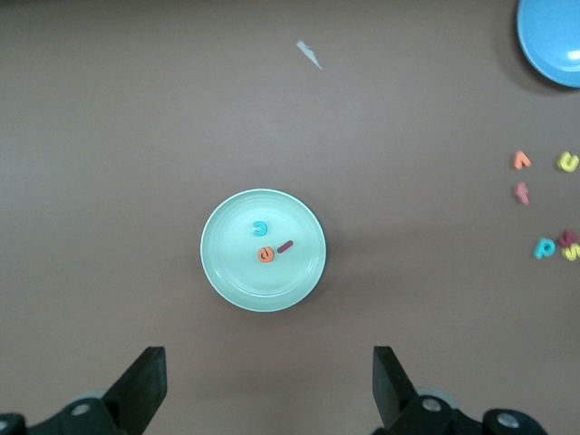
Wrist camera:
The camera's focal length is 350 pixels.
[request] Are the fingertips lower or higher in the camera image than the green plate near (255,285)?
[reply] lower
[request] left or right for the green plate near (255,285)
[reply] left
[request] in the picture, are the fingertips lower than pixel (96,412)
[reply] no
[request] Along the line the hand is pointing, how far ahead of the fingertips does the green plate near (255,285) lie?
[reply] 407 millimetres
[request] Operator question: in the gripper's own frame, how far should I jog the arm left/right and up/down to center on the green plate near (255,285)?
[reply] 52 millimetres left / 78 millimetres down
